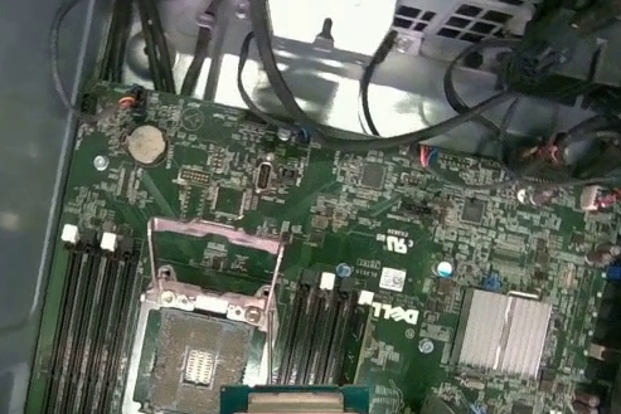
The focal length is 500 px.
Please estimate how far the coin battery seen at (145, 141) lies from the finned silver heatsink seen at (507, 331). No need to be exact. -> Roughly 22cm.
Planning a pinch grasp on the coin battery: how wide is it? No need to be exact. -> It measures about 2cm.
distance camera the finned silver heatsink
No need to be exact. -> It's about 27cm away.
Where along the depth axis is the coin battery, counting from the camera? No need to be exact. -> 27cm, roughly.
